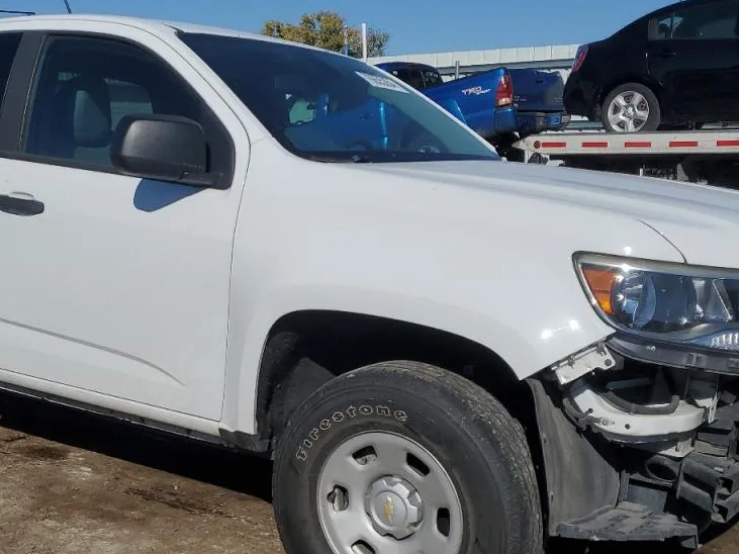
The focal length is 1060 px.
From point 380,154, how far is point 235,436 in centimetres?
116

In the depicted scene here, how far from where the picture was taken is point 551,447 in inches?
118

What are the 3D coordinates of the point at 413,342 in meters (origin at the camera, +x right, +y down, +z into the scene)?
(0.14, 0.21, 3.42)

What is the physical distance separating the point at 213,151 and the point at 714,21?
379 inches

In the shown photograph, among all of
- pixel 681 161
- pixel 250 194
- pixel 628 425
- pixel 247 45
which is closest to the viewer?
pixel 628 425

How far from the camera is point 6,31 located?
433 cm

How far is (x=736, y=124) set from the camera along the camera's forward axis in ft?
43.2

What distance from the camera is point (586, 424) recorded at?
2.90 m

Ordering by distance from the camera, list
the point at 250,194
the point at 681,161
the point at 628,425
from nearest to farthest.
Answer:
the point at 628,425, the point at 250,194, the point at 681,161

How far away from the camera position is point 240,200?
11.3 feet

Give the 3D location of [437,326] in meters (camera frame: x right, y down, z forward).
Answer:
(0.19, 0.14, 3.02)

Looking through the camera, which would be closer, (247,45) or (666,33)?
(247,45)

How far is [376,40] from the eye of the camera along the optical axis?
5390cm

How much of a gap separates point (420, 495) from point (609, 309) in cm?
79

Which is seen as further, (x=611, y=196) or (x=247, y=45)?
(x=247, y=45)

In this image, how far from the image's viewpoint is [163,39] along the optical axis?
12.7 feet

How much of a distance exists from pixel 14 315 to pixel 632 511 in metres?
2.37

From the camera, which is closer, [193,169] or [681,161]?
[193,169]

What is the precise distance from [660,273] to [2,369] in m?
2.57

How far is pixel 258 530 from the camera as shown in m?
4.18

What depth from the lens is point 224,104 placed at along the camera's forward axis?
11.9ft

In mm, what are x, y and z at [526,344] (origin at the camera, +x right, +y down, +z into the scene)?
(416, 181, 2878)

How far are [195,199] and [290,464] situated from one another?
0.94 m
